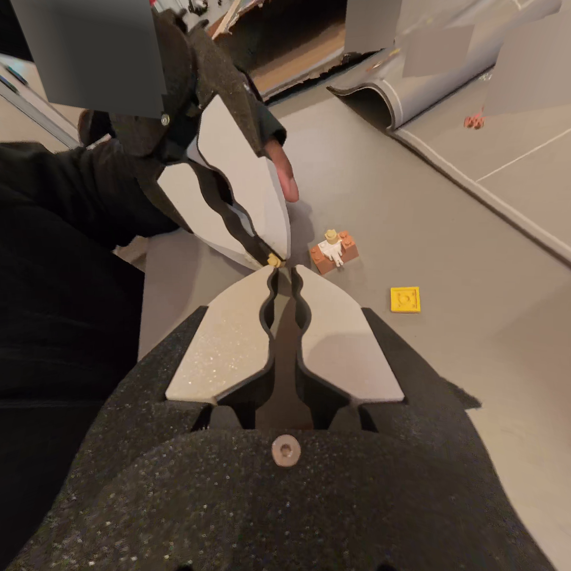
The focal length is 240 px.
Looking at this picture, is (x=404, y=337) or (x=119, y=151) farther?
(x=119, y=151)

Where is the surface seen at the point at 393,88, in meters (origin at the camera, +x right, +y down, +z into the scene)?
(0.088, -0.160, 0.194)

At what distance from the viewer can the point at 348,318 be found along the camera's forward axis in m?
0.09

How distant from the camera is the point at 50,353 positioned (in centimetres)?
18.8

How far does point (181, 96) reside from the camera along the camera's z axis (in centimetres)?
12.9

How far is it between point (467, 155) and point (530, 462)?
0.621ft

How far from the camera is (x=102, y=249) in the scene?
29.0 centimetres

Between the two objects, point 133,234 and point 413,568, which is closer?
point 413,568

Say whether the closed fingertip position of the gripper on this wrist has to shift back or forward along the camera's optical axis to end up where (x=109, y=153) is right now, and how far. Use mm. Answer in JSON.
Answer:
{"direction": "forward", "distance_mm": 135}

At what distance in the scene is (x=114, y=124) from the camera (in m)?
0.15

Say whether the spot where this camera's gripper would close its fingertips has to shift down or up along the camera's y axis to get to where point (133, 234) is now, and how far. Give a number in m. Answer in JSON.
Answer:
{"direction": "up", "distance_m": 0.063}

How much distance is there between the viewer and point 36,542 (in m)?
0.04

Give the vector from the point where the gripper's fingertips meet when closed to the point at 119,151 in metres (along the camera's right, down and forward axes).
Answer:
(-0.191, -0.144, 0.131)

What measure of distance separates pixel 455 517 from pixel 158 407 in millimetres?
65

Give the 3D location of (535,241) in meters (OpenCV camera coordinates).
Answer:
(0.143, -0.025, 0.137)

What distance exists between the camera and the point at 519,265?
0.14 metres

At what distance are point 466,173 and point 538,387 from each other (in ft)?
0.46

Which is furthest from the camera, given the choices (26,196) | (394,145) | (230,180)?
(26,196)

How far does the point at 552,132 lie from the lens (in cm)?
15.7

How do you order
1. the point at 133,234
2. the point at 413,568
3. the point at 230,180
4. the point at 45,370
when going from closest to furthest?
the point at 413,568 → the point at 230,180 → the point at 45,370 → the point at 133,234

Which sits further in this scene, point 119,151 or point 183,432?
point 119,151

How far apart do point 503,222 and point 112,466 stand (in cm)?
21.3

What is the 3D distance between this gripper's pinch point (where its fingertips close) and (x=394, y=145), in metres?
0.17

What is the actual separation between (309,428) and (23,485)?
176 millimetres

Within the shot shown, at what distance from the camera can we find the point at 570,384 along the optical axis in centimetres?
10.8

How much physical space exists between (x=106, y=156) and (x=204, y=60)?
229 mm

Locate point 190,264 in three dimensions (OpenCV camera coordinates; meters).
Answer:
(-0.109, -0.024, 0.274)
